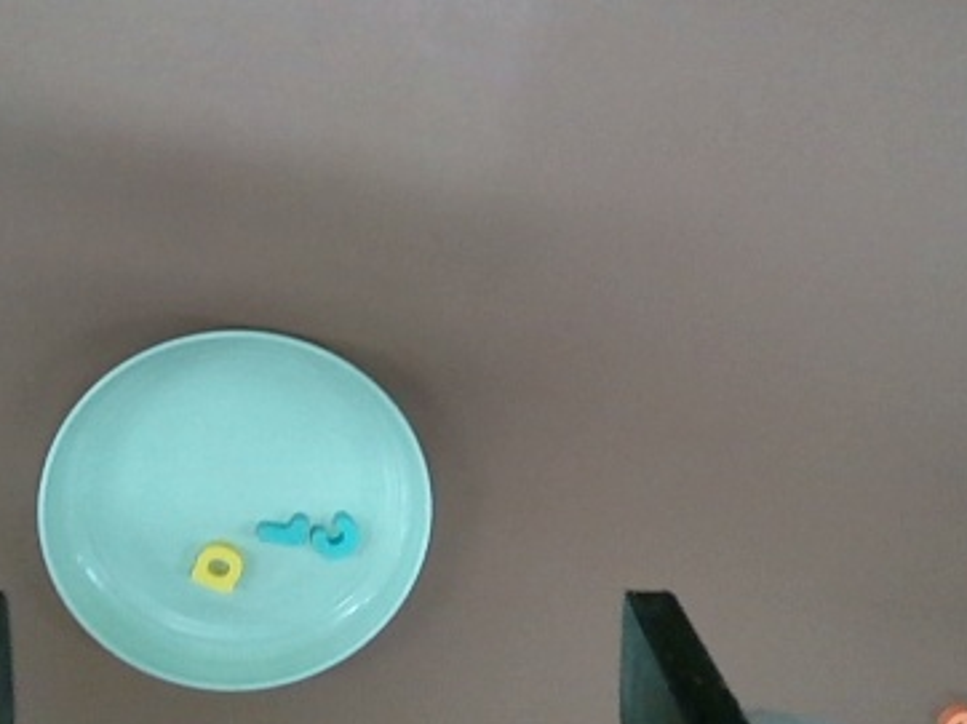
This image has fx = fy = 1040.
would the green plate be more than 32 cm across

no

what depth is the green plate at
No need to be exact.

54 cm

